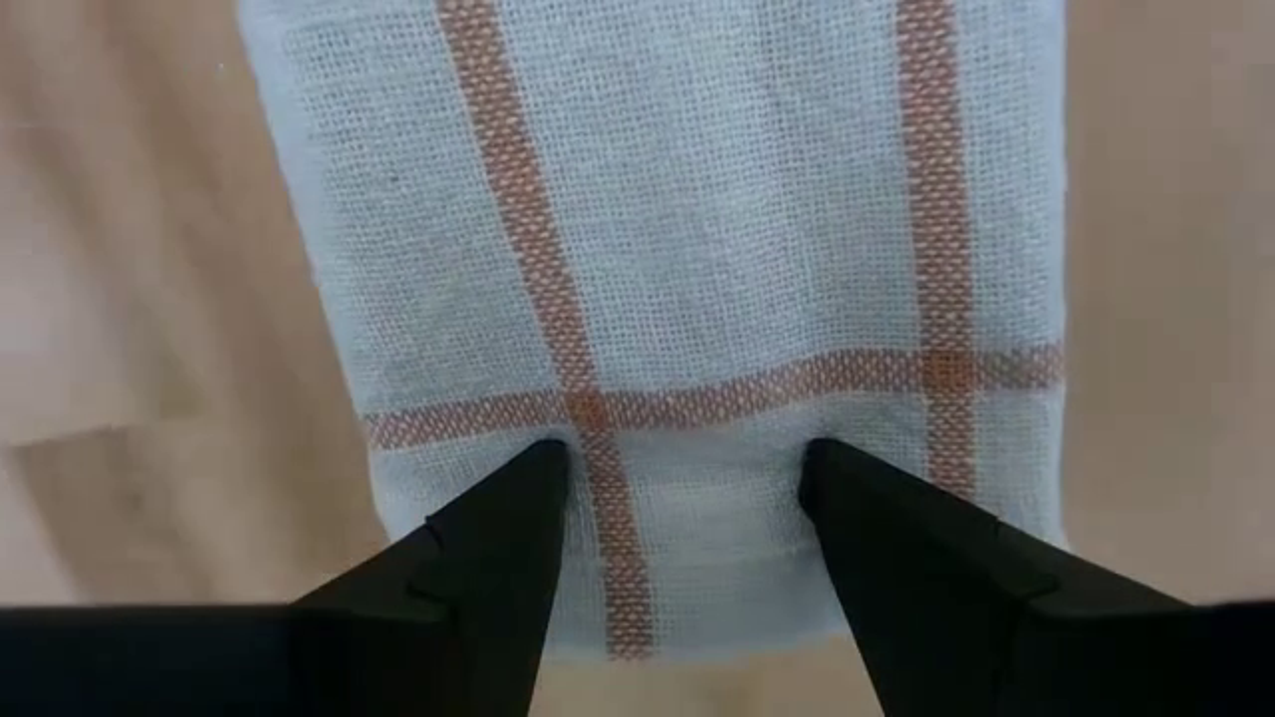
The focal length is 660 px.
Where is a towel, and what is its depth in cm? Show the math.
Location: (680, 216)
Opposite edges: (331, 329), (1062, 329)
Size in pixels = 1062 - 331 = 731 px
Real size ≈ 11.7 cm
Distance from the camera = focal length · real size / size in pixels = 660 · 11.7 / 731 = 10.6 cm
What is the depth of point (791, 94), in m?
0.09
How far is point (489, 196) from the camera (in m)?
0.10
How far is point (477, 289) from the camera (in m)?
0.10
